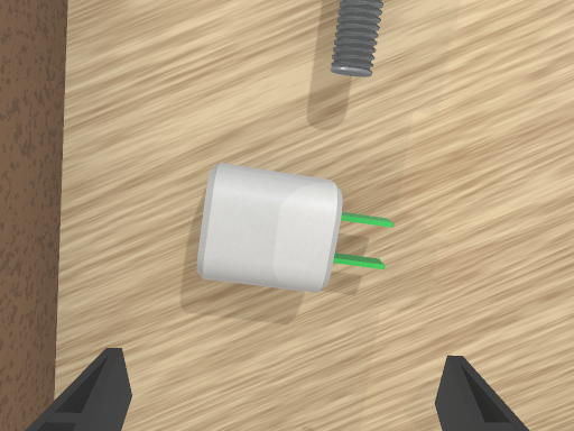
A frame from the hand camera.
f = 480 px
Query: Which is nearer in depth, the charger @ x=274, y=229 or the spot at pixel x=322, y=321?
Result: The charger @ x=274, y=229
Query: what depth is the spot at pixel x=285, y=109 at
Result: About 14.4 centimeters
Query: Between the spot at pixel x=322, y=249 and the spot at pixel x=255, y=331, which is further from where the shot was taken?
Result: The spot at pixel x=255, y=331
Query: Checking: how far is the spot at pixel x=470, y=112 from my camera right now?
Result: About 14.9 centimeters
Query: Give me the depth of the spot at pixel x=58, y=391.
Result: About 15.6 centimeters
